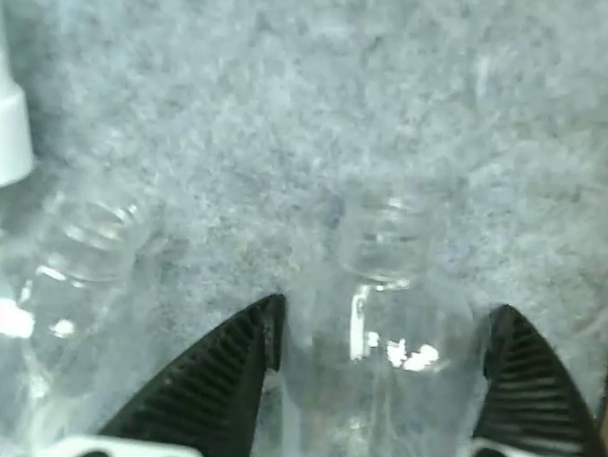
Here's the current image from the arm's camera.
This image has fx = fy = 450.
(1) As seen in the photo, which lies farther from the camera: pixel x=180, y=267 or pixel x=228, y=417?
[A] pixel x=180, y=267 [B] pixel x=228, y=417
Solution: A
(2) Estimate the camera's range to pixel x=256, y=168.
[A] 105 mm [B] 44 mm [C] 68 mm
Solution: A
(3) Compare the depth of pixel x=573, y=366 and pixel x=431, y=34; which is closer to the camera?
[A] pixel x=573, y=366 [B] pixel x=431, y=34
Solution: B
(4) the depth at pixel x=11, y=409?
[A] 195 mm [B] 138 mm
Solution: B
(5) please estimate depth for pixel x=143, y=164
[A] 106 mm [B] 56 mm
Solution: A
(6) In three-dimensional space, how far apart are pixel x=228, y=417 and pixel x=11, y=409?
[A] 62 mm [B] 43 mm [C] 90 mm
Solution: C
